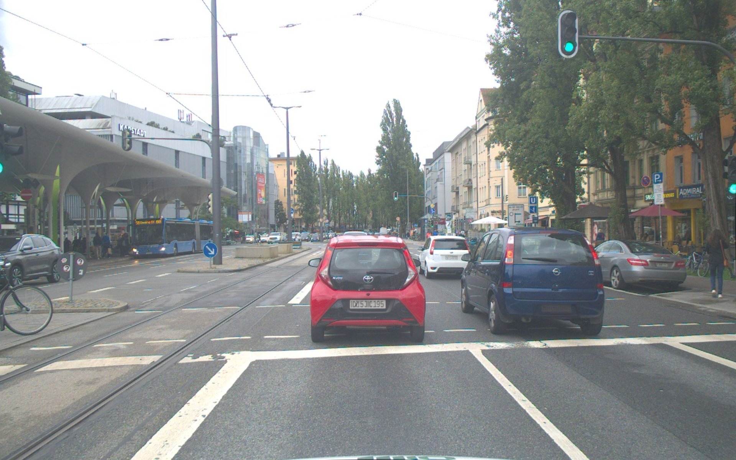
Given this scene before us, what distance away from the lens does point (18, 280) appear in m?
9.13

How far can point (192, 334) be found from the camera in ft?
30.5

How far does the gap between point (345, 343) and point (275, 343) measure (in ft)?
3.19

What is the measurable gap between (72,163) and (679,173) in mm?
38008

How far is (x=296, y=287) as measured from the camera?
1745cm

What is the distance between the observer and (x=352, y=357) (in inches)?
300

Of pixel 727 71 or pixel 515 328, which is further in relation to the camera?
pixel 727 71

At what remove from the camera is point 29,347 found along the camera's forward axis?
840 cm

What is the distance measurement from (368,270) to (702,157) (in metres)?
19.9

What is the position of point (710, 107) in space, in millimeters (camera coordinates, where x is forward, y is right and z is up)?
(21713, 11802, 3971)

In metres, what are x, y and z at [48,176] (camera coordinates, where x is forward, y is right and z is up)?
(34.44, -18.13, 2.66)

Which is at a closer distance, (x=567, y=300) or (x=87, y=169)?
(x=567, y=300)

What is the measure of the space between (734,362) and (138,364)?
7113 mm

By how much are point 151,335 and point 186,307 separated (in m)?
3.63

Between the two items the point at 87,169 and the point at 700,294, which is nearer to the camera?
the point at 700,294

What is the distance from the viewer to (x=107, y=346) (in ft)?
27.6

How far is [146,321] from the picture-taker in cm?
1086

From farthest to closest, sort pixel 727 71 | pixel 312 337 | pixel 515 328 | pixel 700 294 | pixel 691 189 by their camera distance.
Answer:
1. pixel 691 189
2. pixel 700 294
3. pixel 727 71
4. pixel 515 328
5. pixel 312 337

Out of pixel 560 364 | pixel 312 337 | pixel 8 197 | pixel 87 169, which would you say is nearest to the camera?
pixel 560 364

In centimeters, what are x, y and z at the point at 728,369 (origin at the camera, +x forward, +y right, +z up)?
(719, 412, -159)

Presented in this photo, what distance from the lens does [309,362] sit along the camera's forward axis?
7.80 meters

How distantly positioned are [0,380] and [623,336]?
818 centimetres

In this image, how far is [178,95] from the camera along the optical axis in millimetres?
19843
